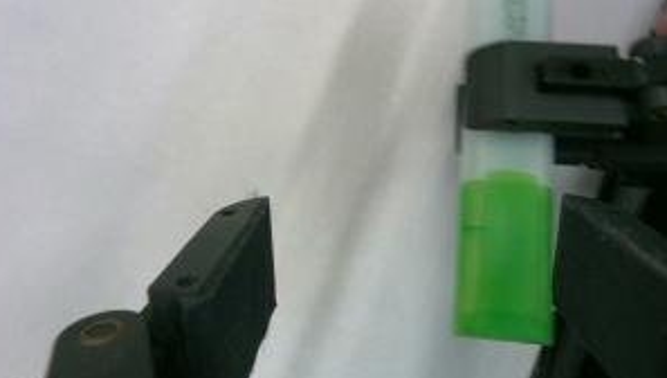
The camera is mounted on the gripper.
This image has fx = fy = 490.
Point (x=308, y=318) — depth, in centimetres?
I'd say 18.5 centimetres.

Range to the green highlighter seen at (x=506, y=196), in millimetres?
About 142 millimetres from the camera.

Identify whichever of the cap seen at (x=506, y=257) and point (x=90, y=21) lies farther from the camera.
Point (x=90, y=21), I'd say.

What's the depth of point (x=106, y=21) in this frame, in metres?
It's roughly 0.193 metres from the lens.

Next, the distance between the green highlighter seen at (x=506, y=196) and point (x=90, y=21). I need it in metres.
Straight line: 0.165 metres.

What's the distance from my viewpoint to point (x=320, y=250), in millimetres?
Its depth is about 189 millimetres.

